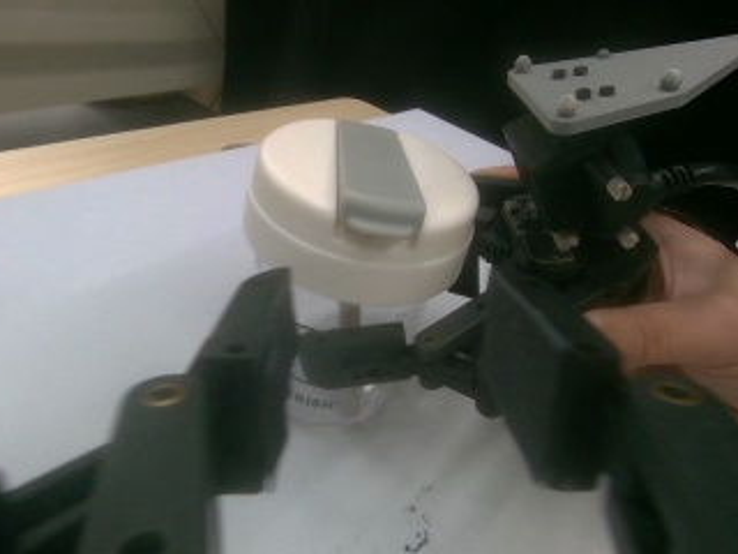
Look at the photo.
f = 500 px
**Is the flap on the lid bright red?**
No, the flap on the lid is grey.

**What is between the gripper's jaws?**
A clear container and a small black mechanical part, with no clear grip on either

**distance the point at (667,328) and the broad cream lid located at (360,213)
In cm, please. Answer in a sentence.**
A straight line from the point at (667,328) to the broad cream lid located at (360,213) would be 10.3 cm long.

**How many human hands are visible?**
One

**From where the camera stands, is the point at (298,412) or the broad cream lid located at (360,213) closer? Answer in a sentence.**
When the point at (298,412) and the broad cream lid located at (360,213) are compared by distance to the camera, the closer is the broad cream lid located at (360,213).

